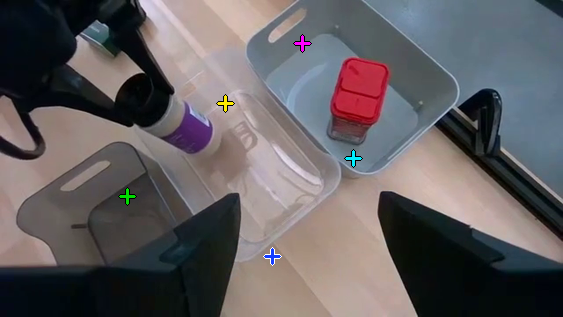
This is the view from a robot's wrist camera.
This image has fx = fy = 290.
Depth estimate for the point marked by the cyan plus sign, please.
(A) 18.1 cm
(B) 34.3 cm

B

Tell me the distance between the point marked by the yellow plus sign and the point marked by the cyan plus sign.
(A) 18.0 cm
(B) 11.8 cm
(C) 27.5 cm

A

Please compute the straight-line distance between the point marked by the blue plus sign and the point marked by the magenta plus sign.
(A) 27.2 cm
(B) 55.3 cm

A

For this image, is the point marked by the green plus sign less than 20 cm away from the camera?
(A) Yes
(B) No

B

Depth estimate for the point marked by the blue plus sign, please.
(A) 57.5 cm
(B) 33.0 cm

B

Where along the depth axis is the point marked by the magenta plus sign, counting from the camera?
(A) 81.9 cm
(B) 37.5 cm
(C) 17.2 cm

B

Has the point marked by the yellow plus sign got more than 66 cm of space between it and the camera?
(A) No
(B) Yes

A

